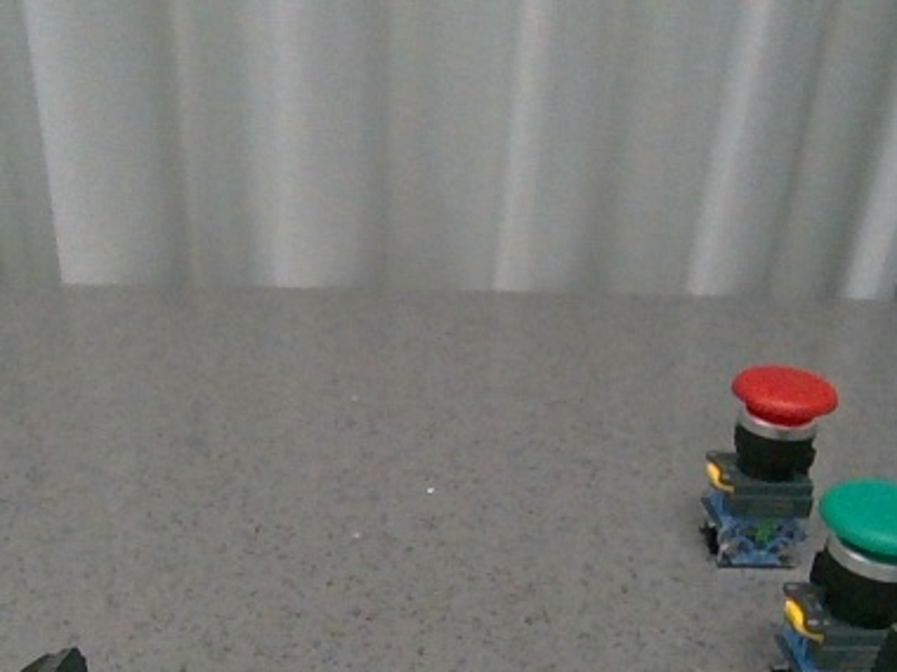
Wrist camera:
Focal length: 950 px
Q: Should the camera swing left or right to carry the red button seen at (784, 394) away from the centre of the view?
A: left
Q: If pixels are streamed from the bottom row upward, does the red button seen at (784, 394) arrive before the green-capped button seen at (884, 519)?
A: no
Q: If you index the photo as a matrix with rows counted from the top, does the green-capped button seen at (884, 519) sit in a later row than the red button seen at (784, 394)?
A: yes
